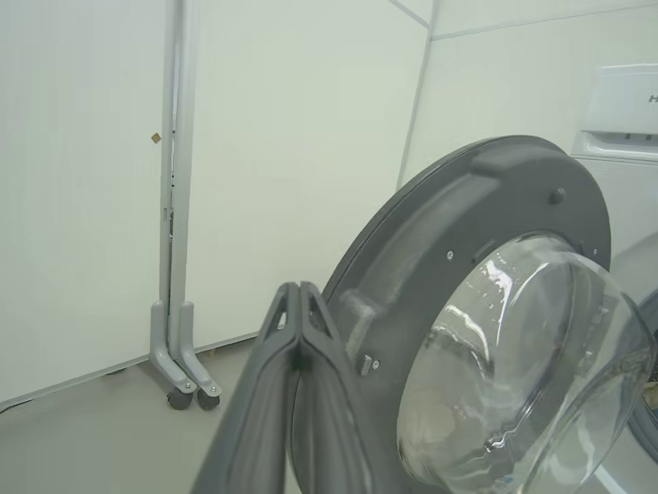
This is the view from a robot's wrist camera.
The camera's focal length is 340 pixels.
(1) Compare the depth of the washing machine at (644, 191) and pixel (287, 164). Which is farther?
[a] pixel (287, 164) [b] the washing machine at (644, 191)
Solution: [a] pixel (287, 164)
(2) Can you estimate how far the door at (439, 226) is from the washing machine at (644, 191)?
[a] 37 cm [b] 58 cm
Solution: [a] 37 cm
(3) distance camera the door at (439, 226)
[a] 25 cm [b] 43 cm [c] 15 cm
Solution: [a] 25 cm
(4) Which object lies further away from the lens, pixel (477, 248) or pixel (180, 200)?
[a] pixel (180, 200) [b] pixel (477, 248)
Solution: [a] pixel (180, 200)
(5) i need the depth for pixel (390, 213)
[a] 26 cm [b] 9 cm [c] 44 cm [d] 15 cm
Solution: [a] 26 cm
